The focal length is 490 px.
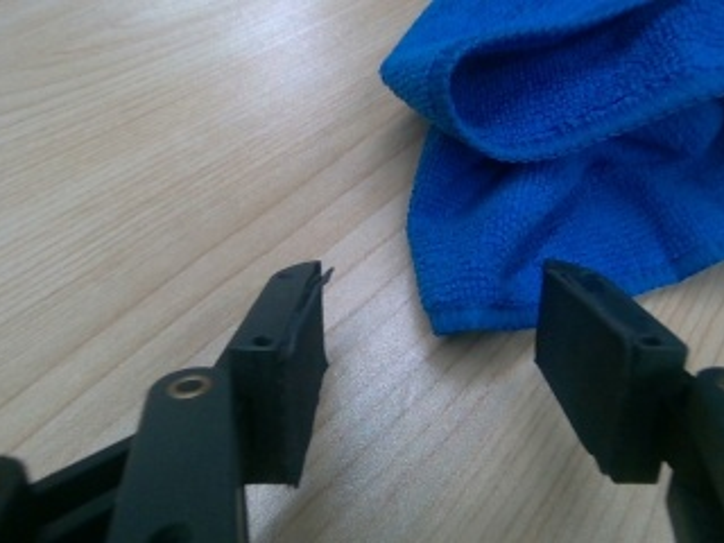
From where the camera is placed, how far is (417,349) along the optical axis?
117 millimetres

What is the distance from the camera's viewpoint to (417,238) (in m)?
0.126

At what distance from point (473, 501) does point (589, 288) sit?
5.1cm

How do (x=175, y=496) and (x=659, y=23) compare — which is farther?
(x=659, y=23)

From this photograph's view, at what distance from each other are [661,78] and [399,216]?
70 mm

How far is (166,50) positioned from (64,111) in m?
0.039

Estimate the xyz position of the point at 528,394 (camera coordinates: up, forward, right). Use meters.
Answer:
(-0.028, 0.112, 0.038)

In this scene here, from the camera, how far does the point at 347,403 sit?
4.39 inches

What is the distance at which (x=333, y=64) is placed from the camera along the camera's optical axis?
167 millimetres

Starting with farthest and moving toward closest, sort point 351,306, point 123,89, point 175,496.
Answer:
point 123,89 → point 351,306 → point 175,496

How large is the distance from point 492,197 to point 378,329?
4.3 cm

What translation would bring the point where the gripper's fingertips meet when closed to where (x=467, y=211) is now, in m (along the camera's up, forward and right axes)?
(0.023, 0.013, 0.013)

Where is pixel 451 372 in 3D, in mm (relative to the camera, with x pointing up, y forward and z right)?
(-24, 115, 21)

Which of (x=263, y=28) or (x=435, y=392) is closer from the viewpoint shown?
(x=435, y=392)

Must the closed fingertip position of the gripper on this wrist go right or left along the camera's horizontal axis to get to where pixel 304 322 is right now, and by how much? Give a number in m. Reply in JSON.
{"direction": "left", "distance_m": 0.023}

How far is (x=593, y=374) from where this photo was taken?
7.5 centimetres

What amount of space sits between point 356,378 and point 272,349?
4.8 centimetres

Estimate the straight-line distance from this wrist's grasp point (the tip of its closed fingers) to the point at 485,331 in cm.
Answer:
1.8

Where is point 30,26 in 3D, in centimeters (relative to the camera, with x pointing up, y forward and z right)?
(8.7, 17.8, -11.7)

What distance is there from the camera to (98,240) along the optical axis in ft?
0.437

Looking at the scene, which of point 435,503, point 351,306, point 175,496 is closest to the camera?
point 175,496

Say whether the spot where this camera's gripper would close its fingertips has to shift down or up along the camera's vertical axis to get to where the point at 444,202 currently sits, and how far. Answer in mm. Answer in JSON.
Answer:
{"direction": "up", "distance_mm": 26}

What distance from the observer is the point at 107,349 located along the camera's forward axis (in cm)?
11.8

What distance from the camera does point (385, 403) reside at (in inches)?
4.38

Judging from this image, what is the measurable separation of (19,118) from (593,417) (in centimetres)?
17.8

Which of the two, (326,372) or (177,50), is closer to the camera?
(326,372)

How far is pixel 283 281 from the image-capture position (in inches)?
3.63
